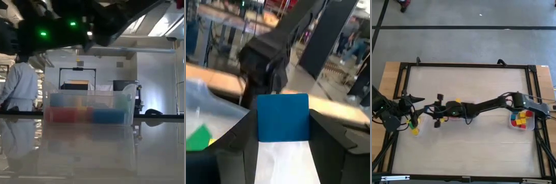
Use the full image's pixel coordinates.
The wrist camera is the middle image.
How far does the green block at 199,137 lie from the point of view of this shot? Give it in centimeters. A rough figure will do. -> The green block at 199,137 is at a depth of 22 centimeters.
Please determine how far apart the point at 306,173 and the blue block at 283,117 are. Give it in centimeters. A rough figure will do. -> The real-world distance between the point at 306,173 and the blue block at 283,117 is approximately 23 centimeters.
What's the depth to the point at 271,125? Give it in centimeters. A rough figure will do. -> From the viewpoint of this photo, the point at 271,125 is 10 centimeters away.
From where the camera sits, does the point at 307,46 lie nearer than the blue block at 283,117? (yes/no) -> No
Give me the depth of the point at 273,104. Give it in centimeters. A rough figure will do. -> The distance from the camera to the point at 273,104 is 10 centimeters.
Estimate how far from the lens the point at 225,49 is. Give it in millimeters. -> From the viewpoint of this photo, the point at 225,49 is 2438 millimeters away.
